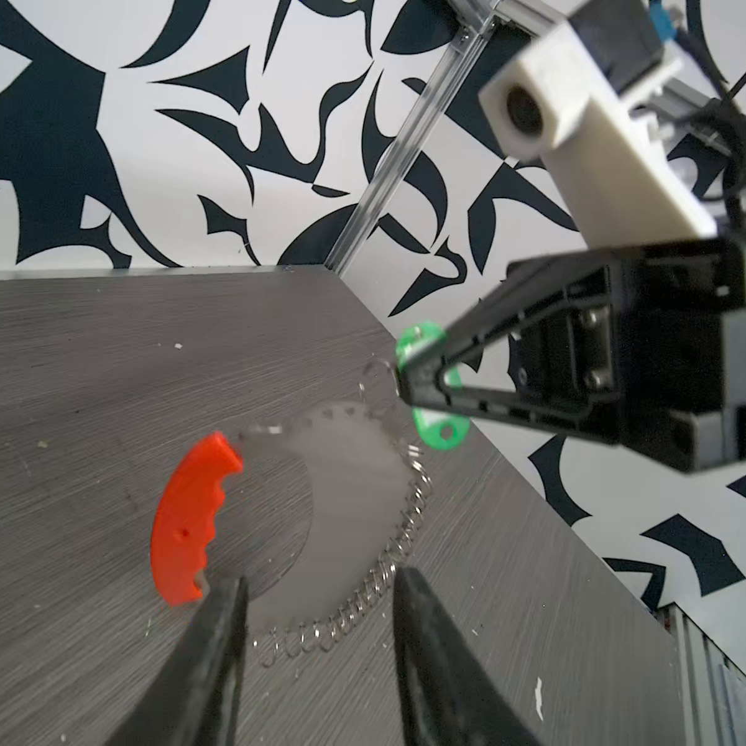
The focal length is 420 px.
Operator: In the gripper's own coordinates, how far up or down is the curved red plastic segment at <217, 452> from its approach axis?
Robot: down 1.1 in
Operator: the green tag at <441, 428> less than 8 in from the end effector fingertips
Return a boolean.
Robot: true
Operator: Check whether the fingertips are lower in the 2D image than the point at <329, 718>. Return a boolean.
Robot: false
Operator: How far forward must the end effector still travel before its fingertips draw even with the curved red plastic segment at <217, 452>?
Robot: ~3.3 in
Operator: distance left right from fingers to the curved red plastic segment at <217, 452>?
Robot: left 1.7 in
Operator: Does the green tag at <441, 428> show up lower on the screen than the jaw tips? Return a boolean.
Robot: false
